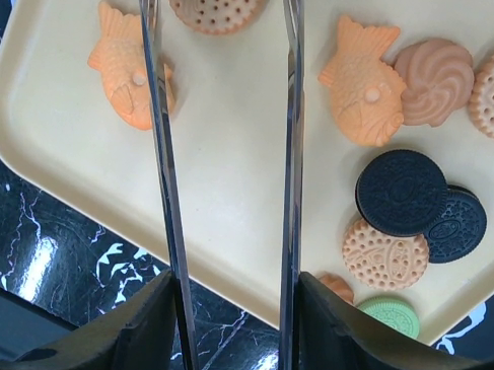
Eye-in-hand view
### Assuming grippers parked at each side edge of the image and the closer one picks things up, will the left gripper pick up the orange cookie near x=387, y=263?
no

### Is the orange cookie closer to the image's right edge than to its left edge?
yes

